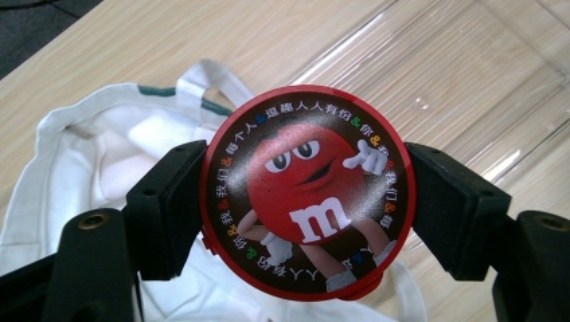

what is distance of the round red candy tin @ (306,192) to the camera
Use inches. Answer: 3.0 in
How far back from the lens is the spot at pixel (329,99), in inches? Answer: 3.2 in
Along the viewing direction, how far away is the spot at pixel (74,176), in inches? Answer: 10.4 in
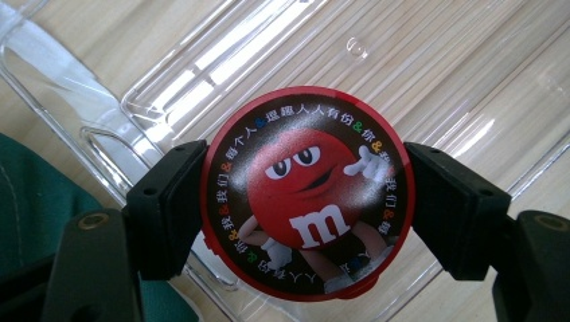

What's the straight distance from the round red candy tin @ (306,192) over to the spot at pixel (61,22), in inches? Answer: 7.8 in
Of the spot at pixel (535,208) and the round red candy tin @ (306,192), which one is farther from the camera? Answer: the spot at pixel (535,208)
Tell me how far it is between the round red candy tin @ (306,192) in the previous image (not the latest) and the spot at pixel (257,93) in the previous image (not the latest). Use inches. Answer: 10.1 in
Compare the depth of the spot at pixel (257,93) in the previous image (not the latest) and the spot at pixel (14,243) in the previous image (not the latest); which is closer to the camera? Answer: the spot at pixel (14,243) in the previous image (not the latest)
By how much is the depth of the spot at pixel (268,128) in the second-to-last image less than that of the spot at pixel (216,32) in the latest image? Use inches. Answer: 3.8 in
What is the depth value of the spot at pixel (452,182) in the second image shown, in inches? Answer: 2.9 in
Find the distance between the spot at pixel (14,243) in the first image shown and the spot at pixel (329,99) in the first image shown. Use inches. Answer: 11.0 in
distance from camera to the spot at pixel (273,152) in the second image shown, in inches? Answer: 3.1 in
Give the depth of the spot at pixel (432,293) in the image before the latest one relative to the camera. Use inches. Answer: 10.8 in
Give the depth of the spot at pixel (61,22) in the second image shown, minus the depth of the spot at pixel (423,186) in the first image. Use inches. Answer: 3.8 in
